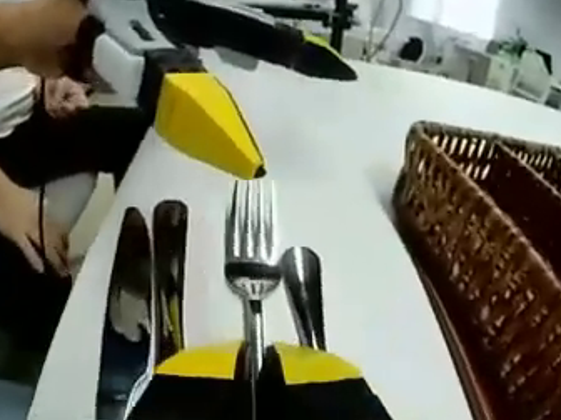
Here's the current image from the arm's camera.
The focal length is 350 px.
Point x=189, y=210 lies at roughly 7.9 inches from the camera.
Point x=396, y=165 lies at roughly 11.7 inches from the camera.
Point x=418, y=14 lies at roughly 137.3 inches from the camera.
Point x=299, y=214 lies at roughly 8.5 inches from the camera.
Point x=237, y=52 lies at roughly 9.2 inches from the camera.
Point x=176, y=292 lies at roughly 5.9 inches from the camera.
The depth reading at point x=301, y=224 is 8.2 inches.
